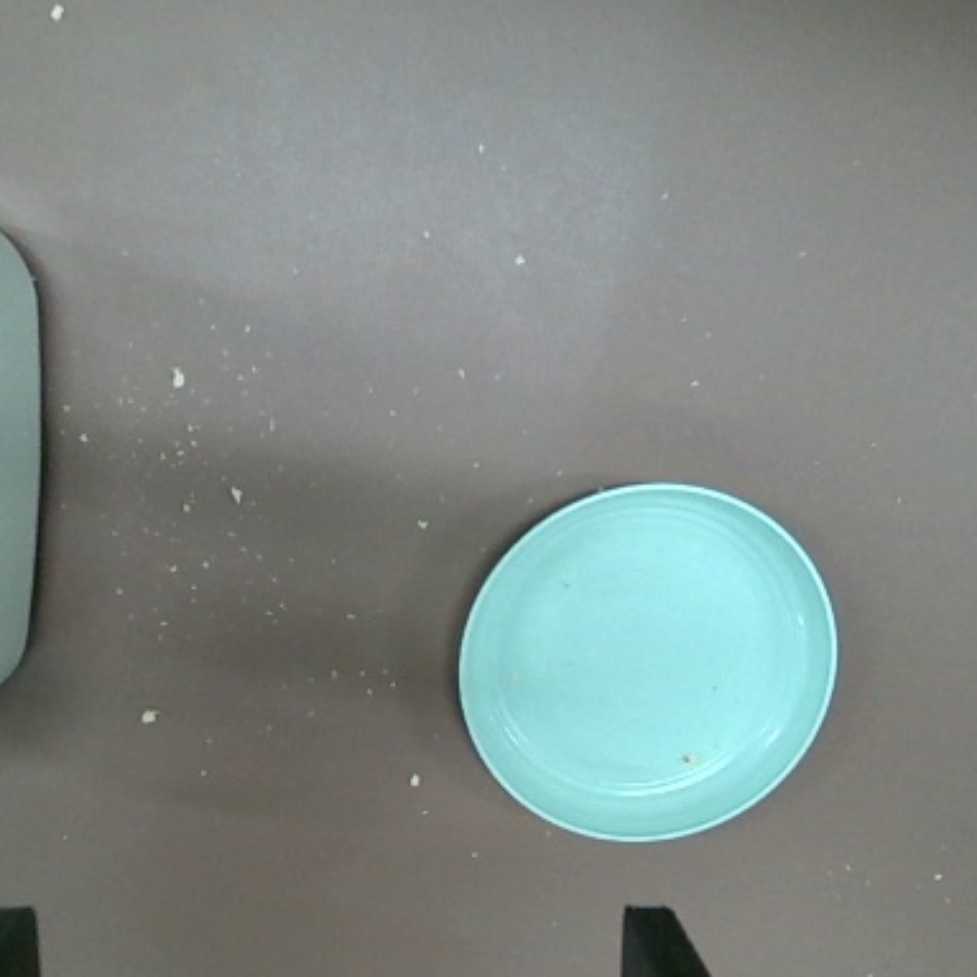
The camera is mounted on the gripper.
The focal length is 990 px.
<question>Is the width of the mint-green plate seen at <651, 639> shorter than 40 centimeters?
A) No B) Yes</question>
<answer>B</answer>
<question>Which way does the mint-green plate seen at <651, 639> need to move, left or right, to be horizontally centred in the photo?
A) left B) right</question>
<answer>A</answer>
